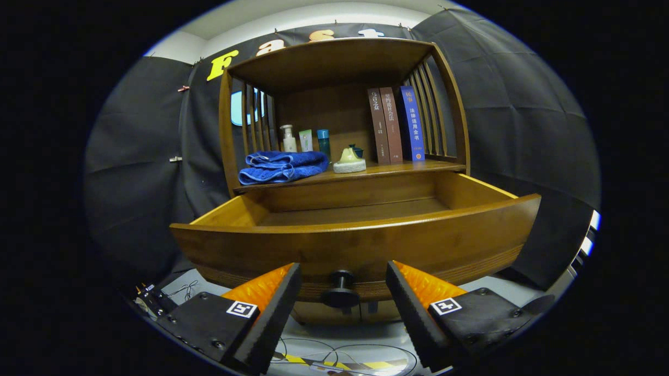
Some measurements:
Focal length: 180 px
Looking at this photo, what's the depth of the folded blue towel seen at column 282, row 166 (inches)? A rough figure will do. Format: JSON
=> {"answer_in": 15}
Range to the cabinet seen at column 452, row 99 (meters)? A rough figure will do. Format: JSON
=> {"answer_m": 0.29}
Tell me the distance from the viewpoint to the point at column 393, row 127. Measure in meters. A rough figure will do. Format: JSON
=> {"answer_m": 0.47}
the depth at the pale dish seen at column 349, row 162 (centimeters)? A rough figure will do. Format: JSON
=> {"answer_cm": 38}
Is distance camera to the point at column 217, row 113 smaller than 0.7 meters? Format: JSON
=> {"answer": false}
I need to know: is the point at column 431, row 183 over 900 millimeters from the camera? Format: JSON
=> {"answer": false}
